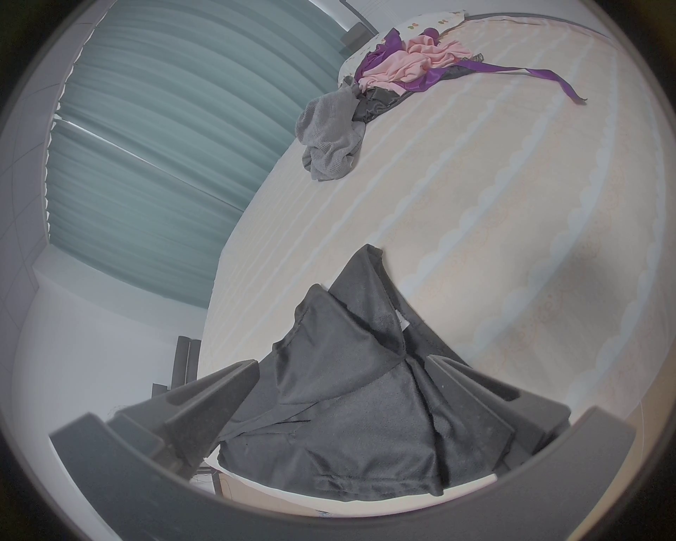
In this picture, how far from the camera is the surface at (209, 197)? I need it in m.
1.344 m.
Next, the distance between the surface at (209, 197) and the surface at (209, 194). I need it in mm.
23 mm.
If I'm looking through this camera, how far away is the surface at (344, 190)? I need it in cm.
30.5 cm.
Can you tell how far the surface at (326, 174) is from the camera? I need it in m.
0.330 m.
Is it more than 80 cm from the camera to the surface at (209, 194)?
Yep.
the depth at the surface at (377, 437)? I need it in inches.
4.5 in.
